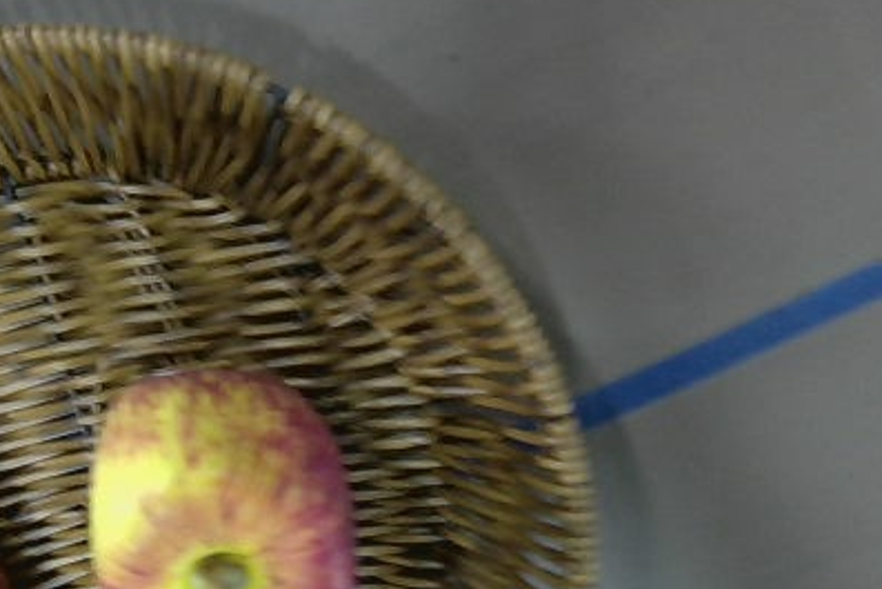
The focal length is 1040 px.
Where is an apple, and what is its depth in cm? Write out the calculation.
Location: (221, 501)
Opposite edges: (93, 544), (352, 524)
Apparent size = √((352 - 93)² + (544 - 524)²) = 260 px
Actual size ≈ 6.1 cm
Depth = focal length × actual size / apparent size = 1040 × 6.1 / 260 = 24.4 cm
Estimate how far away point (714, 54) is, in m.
0.270
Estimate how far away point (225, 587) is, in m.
0.239
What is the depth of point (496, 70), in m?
0.273
